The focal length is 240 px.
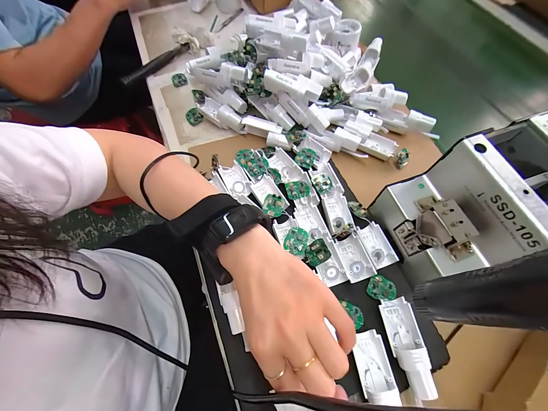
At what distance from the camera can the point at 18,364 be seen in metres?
0.170

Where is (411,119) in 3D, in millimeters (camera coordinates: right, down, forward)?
(232, -145, 397)

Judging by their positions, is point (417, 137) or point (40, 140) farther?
point (417, 137)

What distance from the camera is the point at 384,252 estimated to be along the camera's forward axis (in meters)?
0.314

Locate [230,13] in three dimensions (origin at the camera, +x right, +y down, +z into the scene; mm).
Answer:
(-111, -495, 607)

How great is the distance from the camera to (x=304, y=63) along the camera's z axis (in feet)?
1.274

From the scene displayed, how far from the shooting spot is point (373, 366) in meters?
0.257

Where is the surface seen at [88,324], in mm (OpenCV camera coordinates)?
(-168, 108, 214)

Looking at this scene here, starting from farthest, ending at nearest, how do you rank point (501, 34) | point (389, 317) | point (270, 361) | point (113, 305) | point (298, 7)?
point (501, 34) > point (298, 7) > point (389, 317) > point (113, 305) > point (270, 361)

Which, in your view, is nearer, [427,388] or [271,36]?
[427,388]

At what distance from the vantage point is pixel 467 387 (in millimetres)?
269

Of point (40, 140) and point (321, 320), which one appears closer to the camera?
point (321, 320)

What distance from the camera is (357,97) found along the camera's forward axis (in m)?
0.403

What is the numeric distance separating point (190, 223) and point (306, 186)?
0.615 ft

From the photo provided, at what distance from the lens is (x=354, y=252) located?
323 millimetres

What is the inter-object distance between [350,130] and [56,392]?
44.6cm

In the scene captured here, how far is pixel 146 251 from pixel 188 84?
352 millimetres

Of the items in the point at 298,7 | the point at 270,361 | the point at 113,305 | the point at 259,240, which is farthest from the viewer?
the point at 298,7

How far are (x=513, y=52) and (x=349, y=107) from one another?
64.3cm

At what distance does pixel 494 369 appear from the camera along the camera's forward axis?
0.275 meters

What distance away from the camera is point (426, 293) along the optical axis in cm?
20.3

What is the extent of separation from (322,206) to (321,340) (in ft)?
0.661

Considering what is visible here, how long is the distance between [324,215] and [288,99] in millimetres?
195
